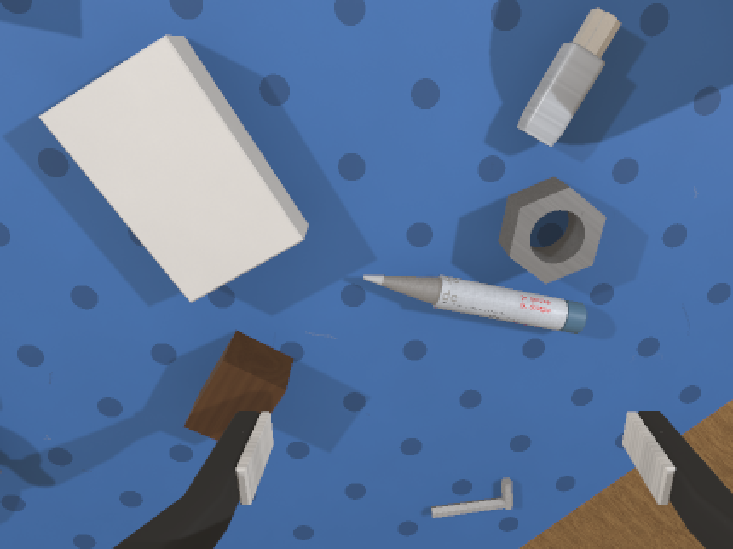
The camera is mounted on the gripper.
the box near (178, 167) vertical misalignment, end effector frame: up 5 cm
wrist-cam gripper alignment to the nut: right 6 cm and up 2 cm
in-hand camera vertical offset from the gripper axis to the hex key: down 15 cm
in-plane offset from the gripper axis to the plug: right 5 cm and up 9 cm
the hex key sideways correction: right 3 cm
